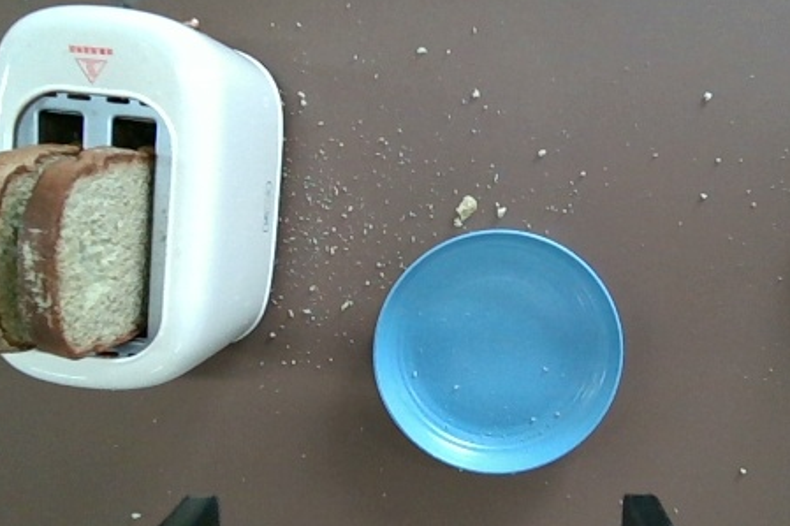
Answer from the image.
(1) Swinging the camera left or right would put the white toaster at (83, 76) farther from the centre of view. Which is it?
(a) right
(b) left
Solution: a
(2) If the gripper must avoid moving toward the white toaster at (83, 76), should it shift right or left in the camera image?
(a) right
(b) left
Solution: a
(3) If y increases upward from the bottom of the image, is the y of the slice at (87, 219) minus the y of the white toaster at (83, 76) positive or negative?
(a) negative
(b) positive
Solution: a
